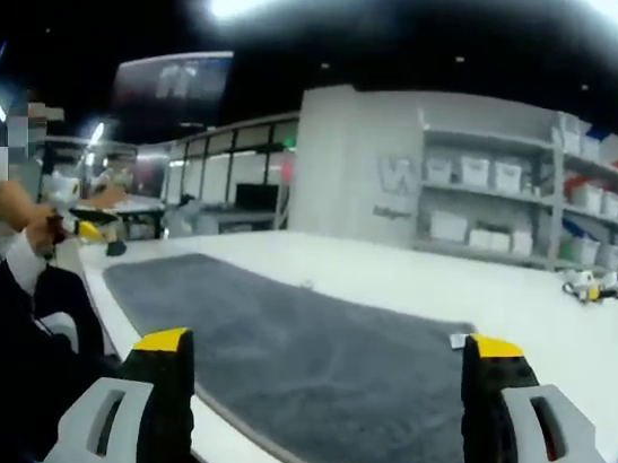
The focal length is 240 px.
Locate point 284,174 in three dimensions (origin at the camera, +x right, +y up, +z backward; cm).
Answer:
(-32.8, 74.5, -305.4)

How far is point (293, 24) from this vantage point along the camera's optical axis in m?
1.87

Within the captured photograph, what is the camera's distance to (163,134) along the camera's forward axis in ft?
2.62

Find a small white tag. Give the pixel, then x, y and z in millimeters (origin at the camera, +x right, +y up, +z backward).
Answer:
(457, 340), at (216, -164, -277)

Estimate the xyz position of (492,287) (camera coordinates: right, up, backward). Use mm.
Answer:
(553, -176, -555)

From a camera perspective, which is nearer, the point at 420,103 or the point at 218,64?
the point at 218,64

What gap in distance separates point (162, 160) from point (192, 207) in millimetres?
1862

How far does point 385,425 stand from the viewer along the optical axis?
5.83 inches

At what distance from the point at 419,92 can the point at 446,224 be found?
5.855 ft

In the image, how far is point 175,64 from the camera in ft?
2.27

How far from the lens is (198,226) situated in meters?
2.44

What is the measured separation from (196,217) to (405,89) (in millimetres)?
3011

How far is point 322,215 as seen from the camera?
3.08 meters

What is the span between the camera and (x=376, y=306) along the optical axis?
43.4 centimetres

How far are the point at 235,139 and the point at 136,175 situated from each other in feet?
13.36

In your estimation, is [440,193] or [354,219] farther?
[354,219]

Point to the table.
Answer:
[533, 307]

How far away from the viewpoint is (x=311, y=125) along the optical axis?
304.0 cm

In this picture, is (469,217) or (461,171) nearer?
(461,171)
